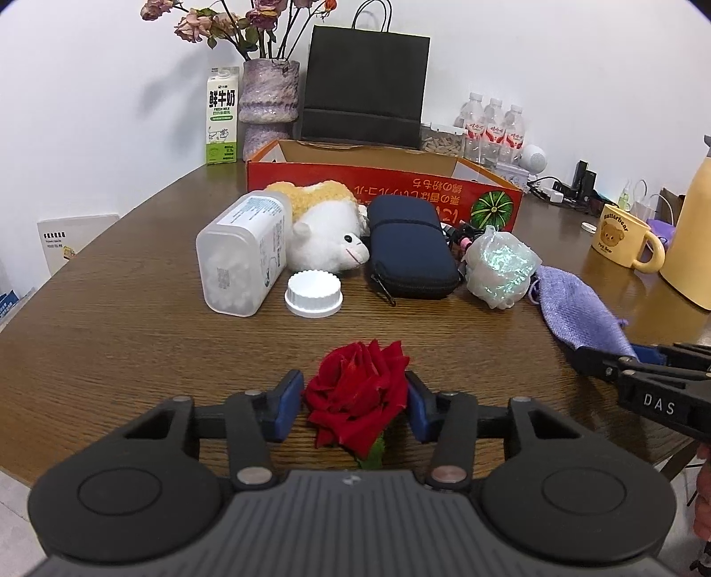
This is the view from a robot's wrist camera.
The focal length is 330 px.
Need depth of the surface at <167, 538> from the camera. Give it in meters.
About 0.037 meters.
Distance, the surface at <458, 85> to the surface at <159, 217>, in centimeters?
About 74.2 centimeters.
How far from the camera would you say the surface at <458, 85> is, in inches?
About 26.9 inches.
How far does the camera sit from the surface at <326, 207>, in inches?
About 10.7 inches.
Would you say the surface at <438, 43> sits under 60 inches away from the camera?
Yep.
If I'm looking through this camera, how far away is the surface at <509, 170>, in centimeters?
About 68.3 centimeters.
